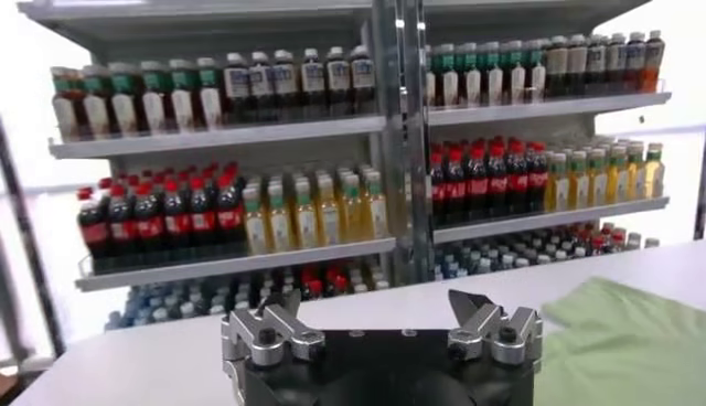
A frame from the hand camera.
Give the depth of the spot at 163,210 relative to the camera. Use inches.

39.5 inches

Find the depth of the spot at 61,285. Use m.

0.952 metres

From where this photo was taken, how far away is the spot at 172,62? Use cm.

96.0 centimetres

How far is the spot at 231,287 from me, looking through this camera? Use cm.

120.6 centimetres

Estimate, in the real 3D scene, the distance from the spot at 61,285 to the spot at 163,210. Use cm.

32.0 centimetres

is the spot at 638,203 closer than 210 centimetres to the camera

Yes

